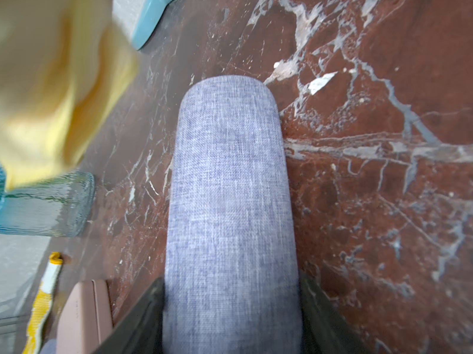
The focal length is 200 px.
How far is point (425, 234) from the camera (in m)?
0.077
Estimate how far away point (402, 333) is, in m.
0.075
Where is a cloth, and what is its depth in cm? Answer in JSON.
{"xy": [232, 307], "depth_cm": 7.6}
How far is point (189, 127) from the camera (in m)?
0.105
